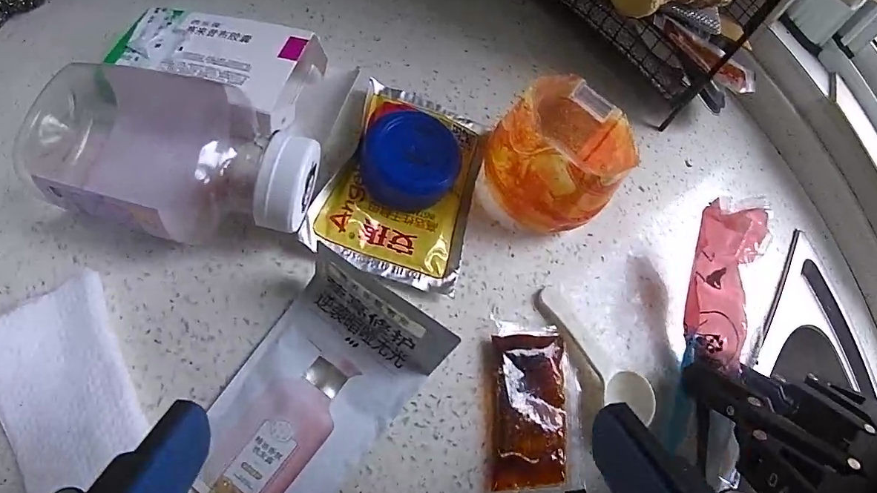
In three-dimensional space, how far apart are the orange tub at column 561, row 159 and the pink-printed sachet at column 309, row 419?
~14.0 cm
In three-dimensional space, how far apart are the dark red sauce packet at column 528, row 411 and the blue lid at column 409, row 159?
~11.7 cm
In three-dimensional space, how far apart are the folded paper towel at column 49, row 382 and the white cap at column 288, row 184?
~13.2 cm
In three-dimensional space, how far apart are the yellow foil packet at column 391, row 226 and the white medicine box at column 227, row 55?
~11.4 cm
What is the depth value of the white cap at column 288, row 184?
Somewhere near 15.4 cm.
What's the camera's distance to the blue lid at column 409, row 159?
18.3 cm or so.
